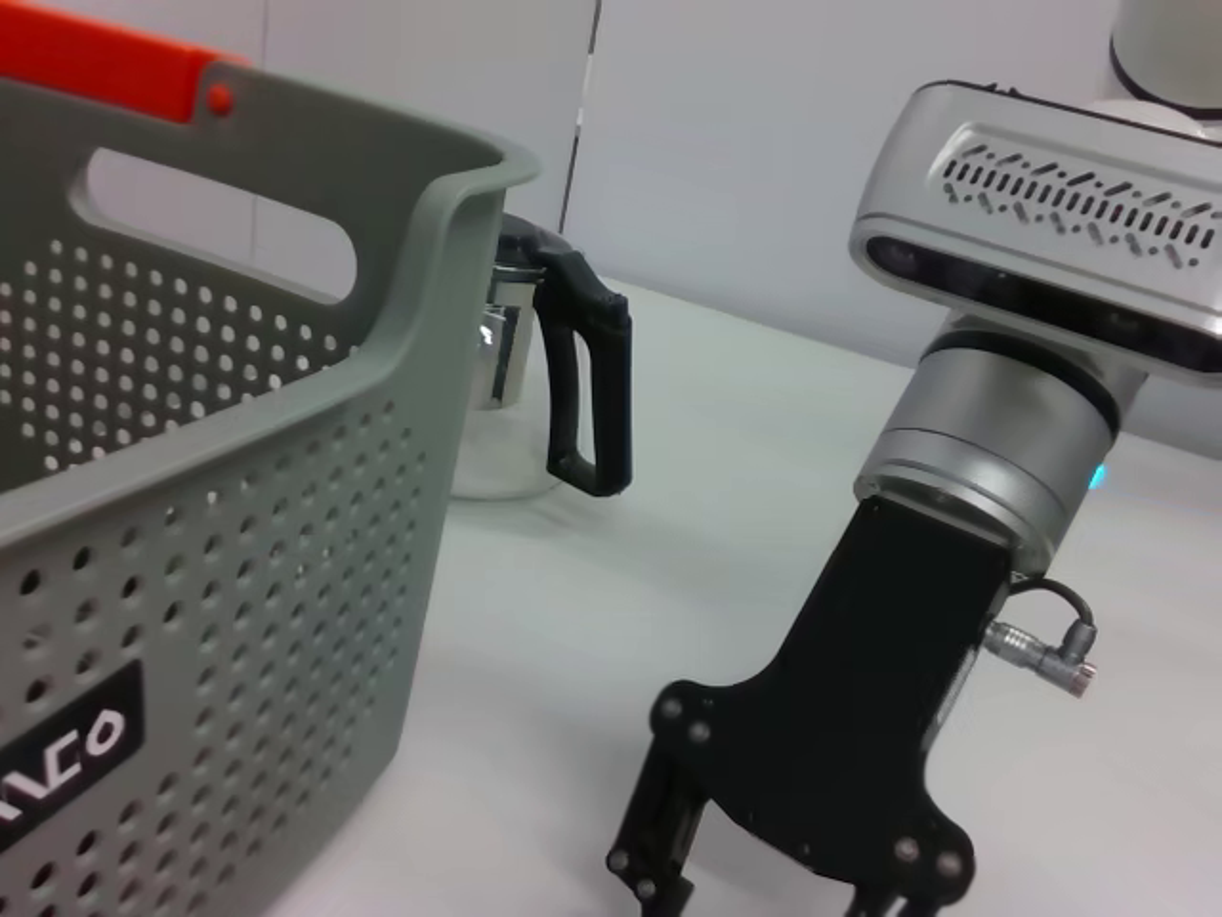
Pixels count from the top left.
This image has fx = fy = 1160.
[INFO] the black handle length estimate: 0.108 metres
